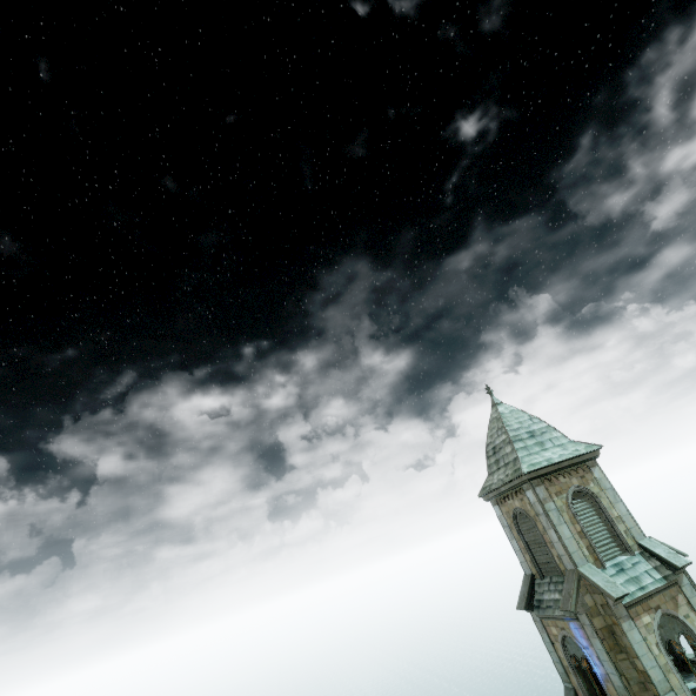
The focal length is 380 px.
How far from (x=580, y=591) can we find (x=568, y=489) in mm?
4926

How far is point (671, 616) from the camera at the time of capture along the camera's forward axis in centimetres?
1789

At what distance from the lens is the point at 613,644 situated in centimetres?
1756

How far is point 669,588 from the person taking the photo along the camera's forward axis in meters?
18.4

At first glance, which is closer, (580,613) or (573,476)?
(580,613)

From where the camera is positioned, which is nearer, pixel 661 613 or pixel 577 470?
pixel 661 613

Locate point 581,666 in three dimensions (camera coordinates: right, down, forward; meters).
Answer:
(12.89, 17.84, 20.97)

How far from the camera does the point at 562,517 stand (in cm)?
2044

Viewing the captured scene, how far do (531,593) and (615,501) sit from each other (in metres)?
7.11

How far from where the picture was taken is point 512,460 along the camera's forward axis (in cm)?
2317

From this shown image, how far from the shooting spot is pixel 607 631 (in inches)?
701

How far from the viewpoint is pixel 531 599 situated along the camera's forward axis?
71.5ft

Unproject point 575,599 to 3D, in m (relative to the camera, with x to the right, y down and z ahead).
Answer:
(10.93, 12.30, 18.24)

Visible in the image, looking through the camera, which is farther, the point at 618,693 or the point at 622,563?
the point at 622,563

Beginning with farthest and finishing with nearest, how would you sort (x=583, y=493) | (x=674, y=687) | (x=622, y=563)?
(x=583, y=493), (x=622, y=563), (x=674, y=687)

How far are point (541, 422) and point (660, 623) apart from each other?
10.7m

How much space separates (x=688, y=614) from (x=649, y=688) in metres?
4.01

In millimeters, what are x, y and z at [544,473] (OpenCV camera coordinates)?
(11166, 7378, 21499)

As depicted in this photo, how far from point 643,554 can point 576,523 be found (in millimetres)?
3456

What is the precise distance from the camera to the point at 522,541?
74.7 ft

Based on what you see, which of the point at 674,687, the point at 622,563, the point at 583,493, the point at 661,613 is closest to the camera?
the point at 674,687

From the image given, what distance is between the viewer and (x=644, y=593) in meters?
18.0

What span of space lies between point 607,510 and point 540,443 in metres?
4.58
